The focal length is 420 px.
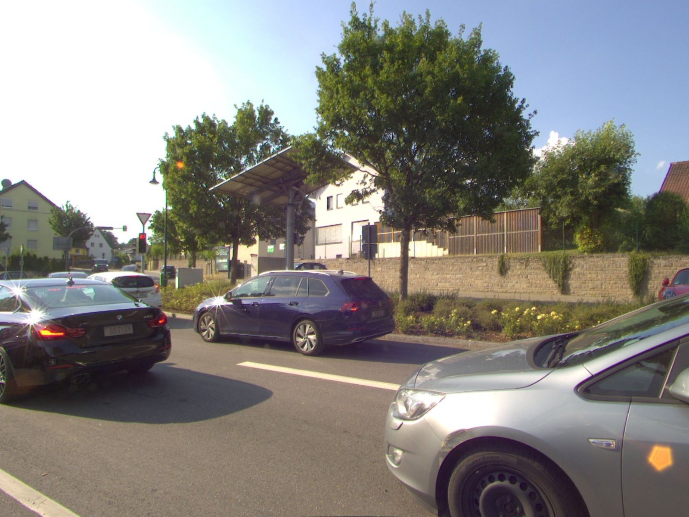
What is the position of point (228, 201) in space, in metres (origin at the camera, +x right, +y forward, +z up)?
(-5.35, 19.54, 2.52)

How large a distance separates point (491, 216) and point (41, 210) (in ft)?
225

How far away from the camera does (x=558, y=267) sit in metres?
20.9

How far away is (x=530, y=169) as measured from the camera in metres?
9.63

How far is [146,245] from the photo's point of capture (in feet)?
81.1

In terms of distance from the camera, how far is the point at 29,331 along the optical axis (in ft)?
15.0

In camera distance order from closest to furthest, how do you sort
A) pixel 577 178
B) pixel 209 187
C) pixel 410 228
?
pixel 410 228
pixel 209 187
pixel 577 178

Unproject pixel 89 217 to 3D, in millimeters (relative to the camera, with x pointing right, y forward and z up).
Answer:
(-33276, 55806, 5141)

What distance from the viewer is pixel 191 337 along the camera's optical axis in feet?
31.5

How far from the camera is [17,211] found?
2335 inches

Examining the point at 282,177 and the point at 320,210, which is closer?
the point at 282,177

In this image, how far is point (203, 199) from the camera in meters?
16.3

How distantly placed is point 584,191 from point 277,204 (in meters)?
13.6

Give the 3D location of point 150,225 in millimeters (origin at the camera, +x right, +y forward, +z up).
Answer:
(-13193, 29034, 2139)

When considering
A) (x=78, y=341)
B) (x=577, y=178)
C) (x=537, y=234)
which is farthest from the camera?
(x=537, y=234)

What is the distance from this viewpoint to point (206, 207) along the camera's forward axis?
643 inches

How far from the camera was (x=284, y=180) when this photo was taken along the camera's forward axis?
48.9 feet

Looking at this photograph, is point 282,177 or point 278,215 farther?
point 278,215

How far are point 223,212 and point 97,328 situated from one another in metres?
12.8

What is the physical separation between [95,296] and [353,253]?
3397cm

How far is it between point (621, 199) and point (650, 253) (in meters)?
3.73

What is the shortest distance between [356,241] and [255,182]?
25.3 metres
